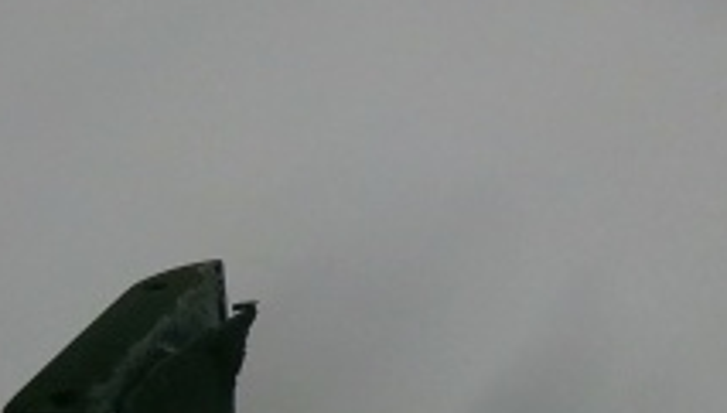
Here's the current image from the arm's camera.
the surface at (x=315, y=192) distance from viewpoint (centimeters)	22.6
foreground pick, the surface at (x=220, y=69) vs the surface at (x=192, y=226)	surface at (x=192, y=226)
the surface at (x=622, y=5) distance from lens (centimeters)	28.7
